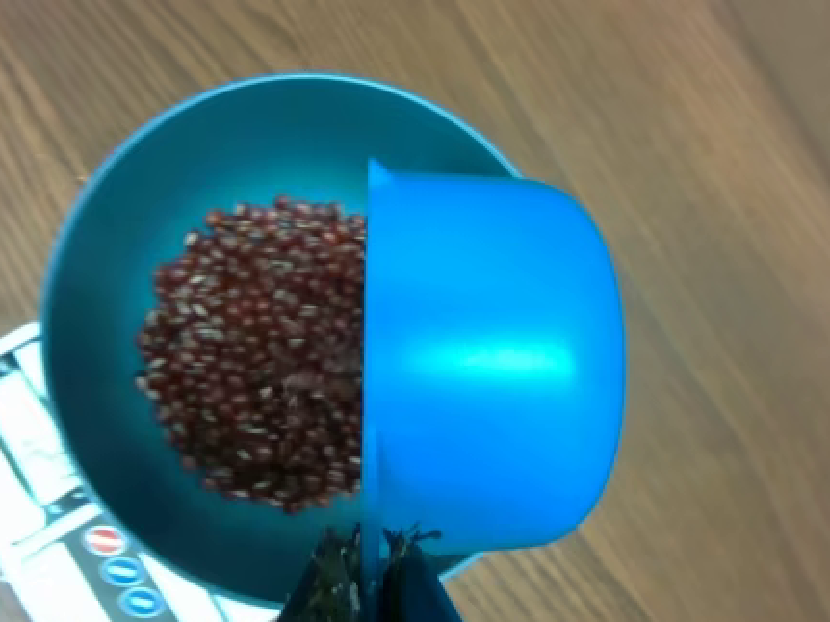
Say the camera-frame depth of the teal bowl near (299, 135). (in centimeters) Roughly 22.6 cm.
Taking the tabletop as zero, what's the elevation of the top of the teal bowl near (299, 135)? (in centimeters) Roughly 10.0 cm.
